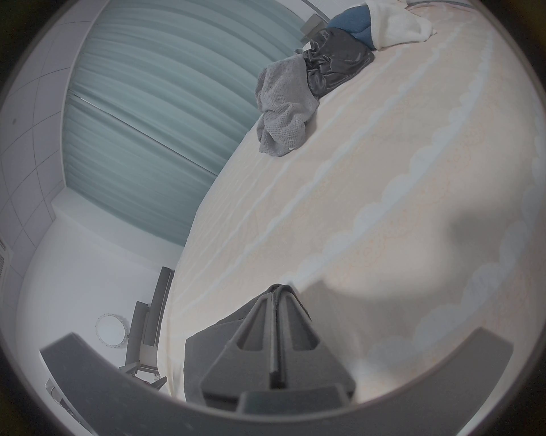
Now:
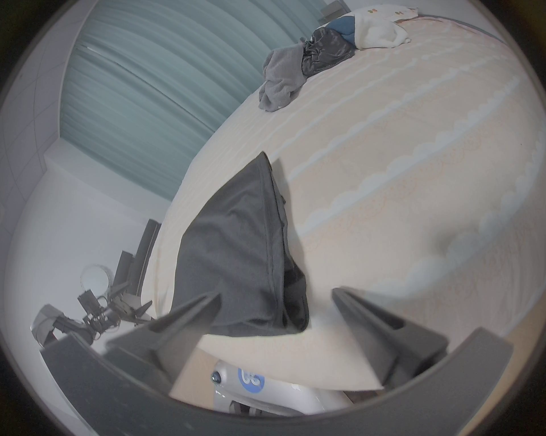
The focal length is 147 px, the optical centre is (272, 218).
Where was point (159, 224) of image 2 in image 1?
[172, 272]
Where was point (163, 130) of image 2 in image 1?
[166, 178]
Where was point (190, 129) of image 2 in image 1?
[192, 175]
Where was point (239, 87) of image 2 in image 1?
[236, 127]
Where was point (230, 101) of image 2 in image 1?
[228, 142]
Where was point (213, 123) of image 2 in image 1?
[214, 167]
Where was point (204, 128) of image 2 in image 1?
[206, 173]
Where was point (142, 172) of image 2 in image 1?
[150, 221]
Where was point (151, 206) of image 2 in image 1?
[162, 254]
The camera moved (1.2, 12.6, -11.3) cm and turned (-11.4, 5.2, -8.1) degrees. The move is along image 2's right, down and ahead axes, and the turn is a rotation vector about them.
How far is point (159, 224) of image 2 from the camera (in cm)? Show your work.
In image 1: (172, 272)
Lens distortion: too large to triangulate
Depth by eye ≈ 206.2 cm
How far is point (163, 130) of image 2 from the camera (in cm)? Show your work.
In image 1: (166, 178)
Lens distortion: too large to triangulate
Depth by eye ≈ 130.7 cm
